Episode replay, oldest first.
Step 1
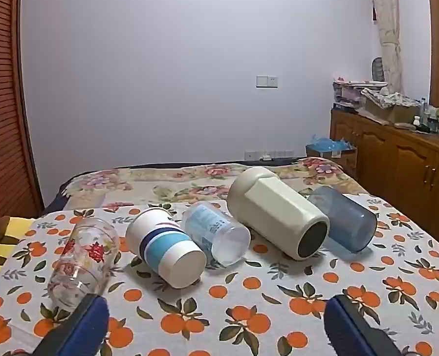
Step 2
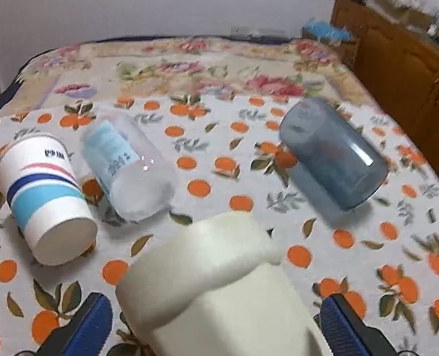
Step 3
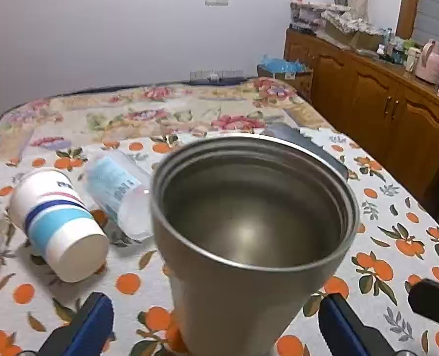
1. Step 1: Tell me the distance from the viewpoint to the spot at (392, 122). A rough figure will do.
1.7 m
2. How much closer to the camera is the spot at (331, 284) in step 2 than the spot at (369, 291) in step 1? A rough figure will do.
0.1 m
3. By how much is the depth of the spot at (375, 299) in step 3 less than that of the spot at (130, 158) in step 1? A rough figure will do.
2.0 m
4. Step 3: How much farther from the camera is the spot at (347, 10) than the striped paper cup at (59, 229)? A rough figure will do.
1.6 m
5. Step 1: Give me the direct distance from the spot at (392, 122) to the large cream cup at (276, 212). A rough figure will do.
1.8 m
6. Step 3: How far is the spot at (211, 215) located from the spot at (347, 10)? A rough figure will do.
2.3 m
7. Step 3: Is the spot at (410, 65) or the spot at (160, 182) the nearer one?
the spot at (160, 182)
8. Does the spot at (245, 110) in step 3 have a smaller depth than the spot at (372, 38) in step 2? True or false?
true
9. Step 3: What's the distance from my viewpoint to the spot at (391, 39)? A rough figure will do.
1.6 m
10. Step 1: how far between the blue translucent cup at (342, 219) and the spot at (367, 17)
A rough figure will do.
2.6 m
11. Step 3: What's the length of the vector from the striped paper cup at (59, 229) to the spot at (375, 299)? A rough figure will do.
0.3 m
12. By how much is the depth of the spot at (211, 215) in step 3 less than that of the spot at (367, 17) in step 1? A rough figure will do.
2.0 m
